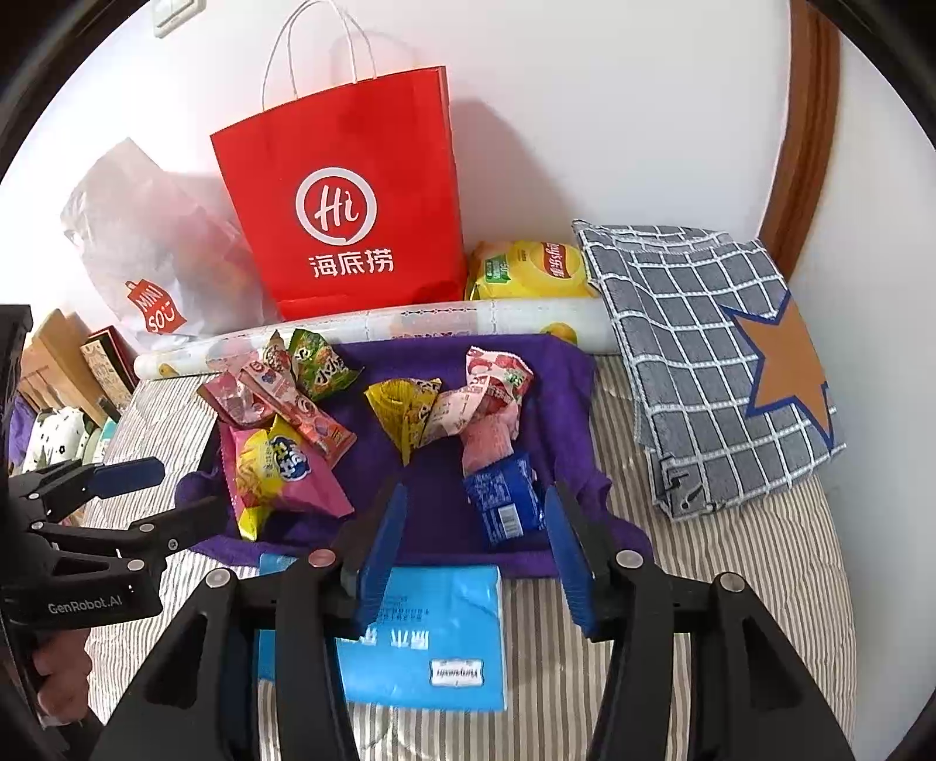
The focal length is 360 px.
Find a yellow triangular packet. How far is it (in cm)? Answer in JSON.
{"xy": [403, 410], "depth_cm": 26.6}
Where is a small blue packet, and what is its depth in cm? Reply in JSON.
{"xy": [503, 497], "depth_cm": 23.8}
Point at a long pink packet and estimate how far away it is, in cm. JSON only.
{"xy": [292, 410], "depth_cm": 25.6}
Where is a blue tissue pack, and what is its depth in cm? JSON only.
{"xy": [433, 644], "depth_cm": 15.4}
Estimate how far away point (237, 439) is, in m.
0.236
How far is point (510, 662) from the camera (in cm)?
19.0
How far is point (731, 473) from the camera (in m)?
0.232
